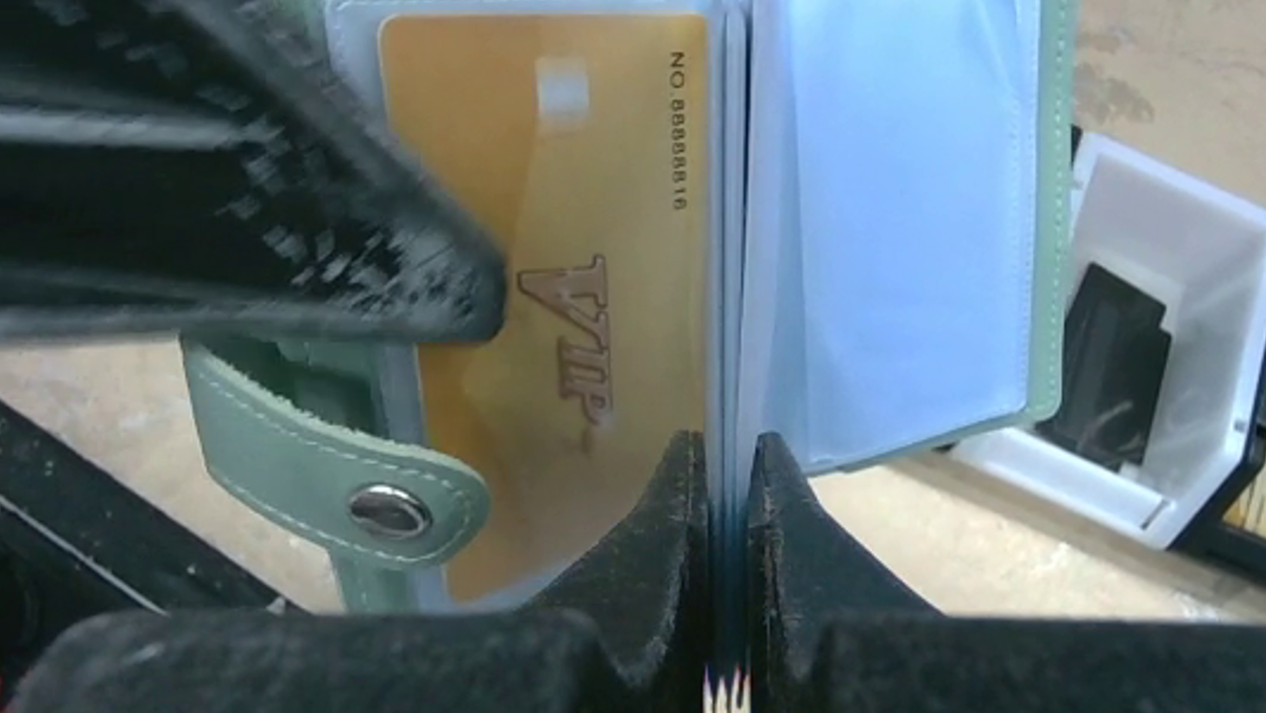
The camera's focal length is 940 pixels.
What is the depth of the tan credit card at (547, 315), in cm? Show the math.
Actual size ≈ 8.3 cm
Opposite edges: (544, 16), (550, 567)
Size in pixels = √((550 - 544)² + (567 - 16)²) = 551 px
Depth = focal length · actual size / size in pixels = 940 · 8.3 / 551 = 14.2 cm
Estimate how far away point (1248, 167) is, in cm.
59.3
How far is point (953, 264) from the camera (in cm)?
15.4
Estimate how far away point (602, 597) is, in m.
0.084
